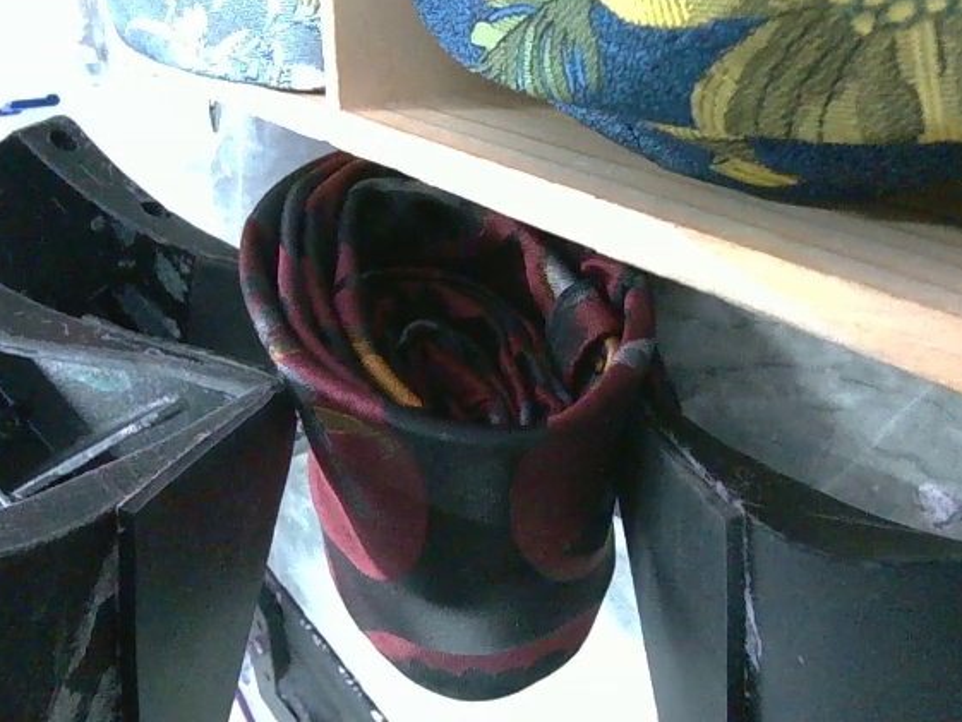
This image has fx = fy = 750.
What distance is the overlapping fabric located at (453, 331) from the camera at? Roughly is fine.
0.14 meters
